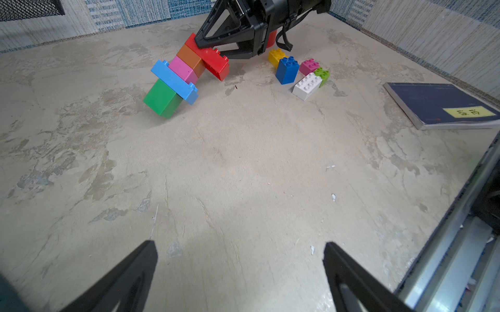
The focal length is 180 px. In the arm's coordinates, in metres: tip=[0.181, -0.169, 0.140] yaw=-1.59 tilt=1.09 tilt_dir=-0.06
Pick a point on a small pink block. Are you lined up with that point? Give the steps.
Small pink block: at (179, 67)
Going straight down, the gripper lands at: (234, 267)
Offset right in the picture: about -0.086 m
Offset up in the picture: about 0.220 m
Picture right, in the arm's axes = (cos(yaw), sin(yaw)) = (cos(-1.59), sin(-1.59)) = (-0.019, -1.000)
Picture up, in the arm's axes = (-sin(yaw), cos(yaw)) = (1.000, -0.019)
Move = offset right * picture right + offset up * picture up = -0.086 * (-0.019, -1.000) + 0.220 * (1.000, -0.019) = (0.222, 0.082) m
Target = tip + move = (0.181, -0.169) + (0.222, 0.082) = (0.403, -0.087) m
Length of the move = sqrt(0.222^2 + 0.082^2) = 0.237 m
Lined up (within 0.02 m)? 0.237 >= 0.02, so no
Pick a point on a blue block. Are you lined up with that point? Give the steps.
Blue block: at (289, 65)
Going straight down, the gripper lands at: (234, 267)
Offset right in the picture: about 0.101 m
Offset up in the picture: about 0.323 m
Picture right, in the arm's axes = (cos(yaw), sin(yaw)) = (cos(-1.59), sin(-1.59)) = (-0.019, -1.000)
Picture up, in the arm's axes = (-sin(yaw), cos(yaw)) = (1.000, -0.019)
Move = offset right * picture right + offset up * picture up = 0.101 * (-0.019, -1.000) + 0.323 * (1.000, -0.019) = (0.321, -0.107) m
Target = tip + move = (0.181, -0.169) + (0.321, -0.107) = (0.502, -0.276) m
Length of the move = sqrt(0.321^2 + (-0.107)^2) = 0.338 m
Lined up (within 0.02 m)? 0.338 >= 0.02, so no
